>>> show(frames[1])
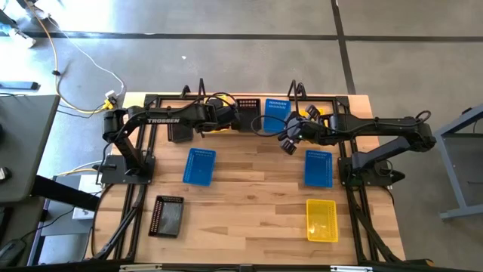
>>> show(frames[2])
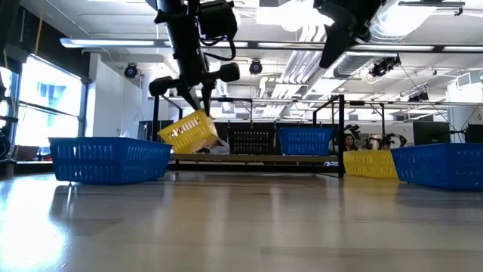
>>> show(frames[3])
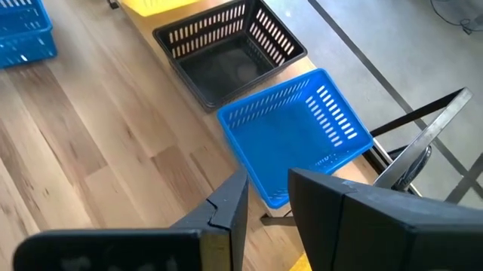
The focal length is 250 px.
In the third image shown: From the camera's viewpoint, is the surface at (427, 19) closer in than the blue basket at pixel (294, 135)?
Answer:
no
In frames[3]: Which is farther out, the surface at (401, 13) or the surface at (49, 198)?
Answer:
the surface at (401, 13)
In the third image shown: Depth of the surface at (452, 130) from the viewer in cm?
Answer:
about 176 centimeters
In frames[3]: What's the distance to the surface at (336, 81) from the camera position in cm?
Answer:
about 162 centimeters
